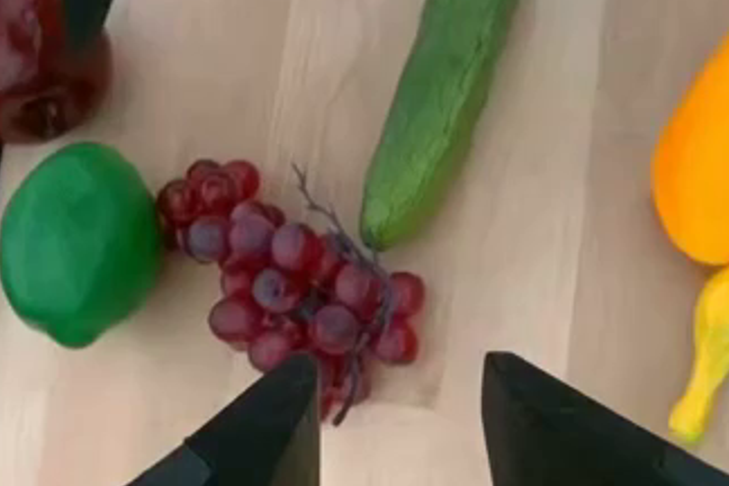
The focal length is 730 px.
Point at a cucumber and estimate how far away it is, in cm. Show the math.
Pixel: (469, 10)
Edges: (414, 43), (494, 67)
Apparent span = sqrt((494 - 414)^2 + (67 - 43)^2) = 84 px
Actual span ≈ 3.2 cm
Distance = focal length * actual span / apparent span = 730 * 3.2 / 84 = 27.8 cm
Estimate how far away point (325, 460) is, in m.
0.298
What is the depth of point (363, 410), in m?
0.296
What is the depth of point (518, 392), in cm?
9.0
